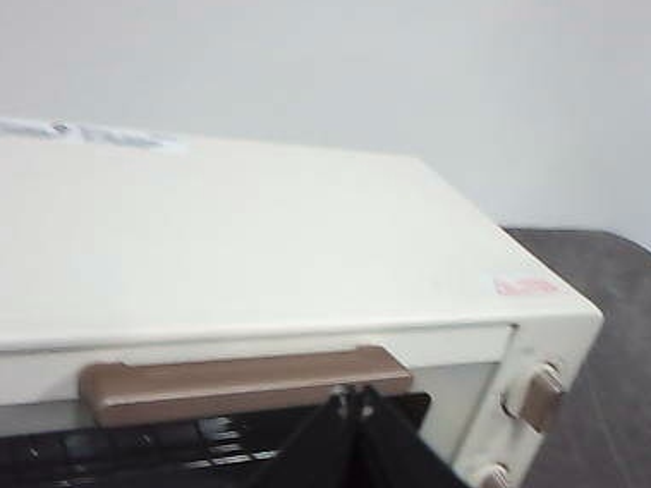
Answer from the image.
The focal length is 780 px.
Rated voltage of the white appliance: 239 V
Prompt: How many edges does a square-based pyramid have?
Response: Eight edges

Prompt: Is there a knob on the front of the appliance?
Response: Yes, there is.

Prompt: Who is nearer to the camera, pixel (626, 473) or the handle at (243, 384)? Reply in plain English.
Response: Going with the handle at (243, 384).

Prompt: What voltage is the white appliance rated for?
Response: 239 V

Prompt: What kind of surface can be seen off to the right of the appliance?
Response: It's a dark grey surface that meets a pale wall.

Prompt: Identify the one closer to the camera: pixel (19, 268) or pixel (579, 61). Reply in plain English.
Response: Pixel (19, 268).

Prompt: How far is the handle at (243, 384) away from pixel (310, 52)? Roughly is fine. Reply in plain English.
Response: Around 0.56 metres, point to point.

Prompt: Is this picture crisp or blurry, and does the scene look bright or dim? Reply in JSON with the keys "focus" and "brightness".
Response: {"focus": "blurry", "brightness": "bright"}

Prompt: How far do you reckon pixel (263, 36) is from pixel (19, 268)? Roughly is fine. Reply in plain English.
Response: Estimated: 0.51 metres.

